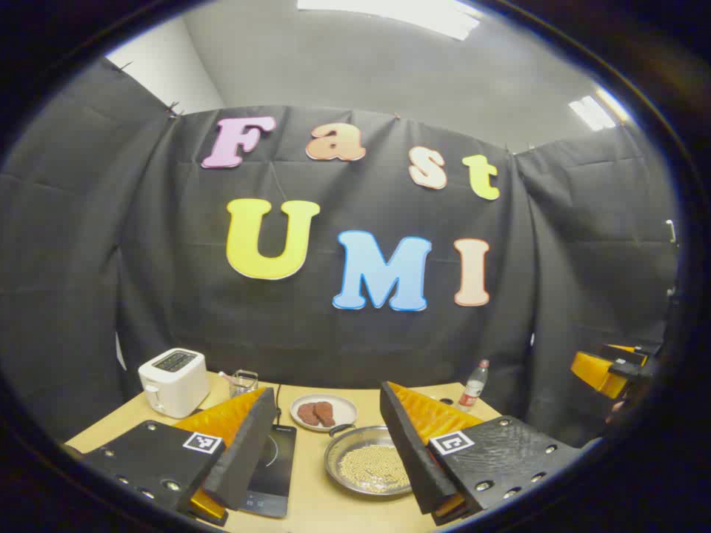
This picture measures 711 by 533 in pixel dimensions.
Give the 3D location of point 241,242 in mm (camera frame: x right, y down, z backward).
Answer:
(-415, -103, -787)

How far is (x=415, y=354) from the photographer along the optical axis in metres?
0.902

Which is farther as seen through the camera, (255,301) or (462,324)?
(462,324)

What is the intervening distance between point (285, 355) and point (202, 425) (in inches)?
31.95

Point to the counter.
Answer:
(315,503)

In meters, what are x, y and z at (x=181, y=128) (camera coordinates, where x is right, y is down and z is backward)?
(-0.835, -0.807, -0.741)

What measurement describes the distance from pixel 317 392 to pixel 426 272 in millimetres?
680

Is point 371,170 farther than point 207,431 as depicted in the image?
Yes

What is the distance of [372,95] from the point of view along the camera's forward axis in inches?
38.49

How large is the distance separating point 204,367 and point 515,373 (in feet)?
4.814

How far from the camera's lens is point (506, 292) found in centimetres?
97.5

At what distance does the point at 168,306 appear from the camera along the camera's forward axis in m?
0.702

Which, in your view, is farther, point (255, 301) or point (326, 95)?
point (326, 95)

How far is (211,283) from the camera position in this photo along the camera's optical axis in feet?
2.480

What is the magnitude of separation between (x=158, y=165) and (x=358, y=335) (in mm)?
1250

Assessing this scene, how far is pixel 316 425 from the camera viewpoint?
534 millimetres

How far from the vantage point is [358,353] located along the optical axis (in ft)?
2.818

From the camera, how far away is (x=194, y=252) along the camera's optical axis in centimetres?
74.5
